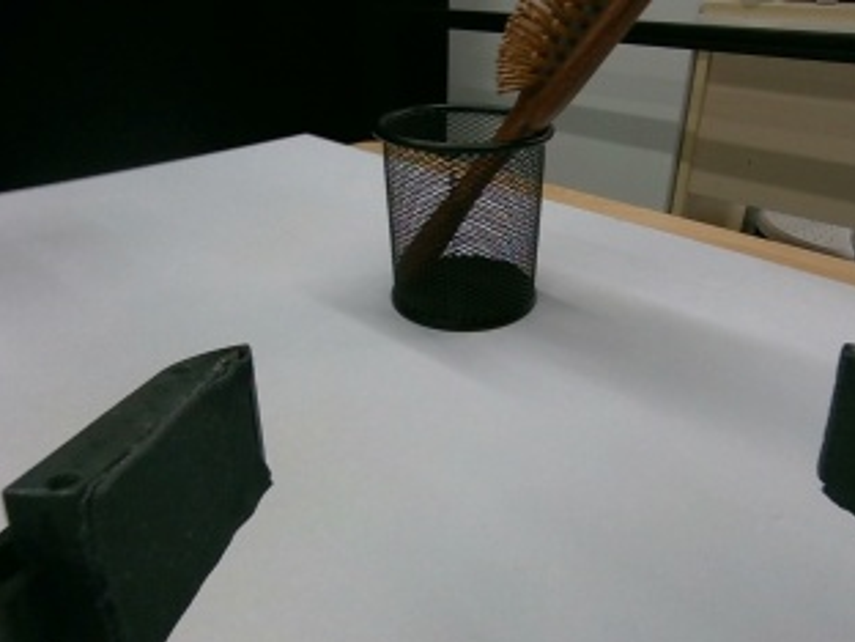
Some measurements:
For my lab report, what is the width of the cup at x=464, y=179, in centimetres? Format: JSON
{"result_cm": 7.6}

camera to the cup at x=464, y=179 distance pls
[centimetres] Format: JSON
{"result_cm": 27.0}

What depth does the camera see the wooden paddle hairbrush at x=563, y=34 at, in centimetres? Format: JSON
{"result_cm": 24.6}

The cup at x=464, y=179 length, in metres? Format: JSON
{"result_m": 0.122}

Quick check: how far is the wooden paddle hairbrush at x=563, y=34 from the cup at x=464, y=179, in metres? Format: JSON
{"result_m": 0.073}

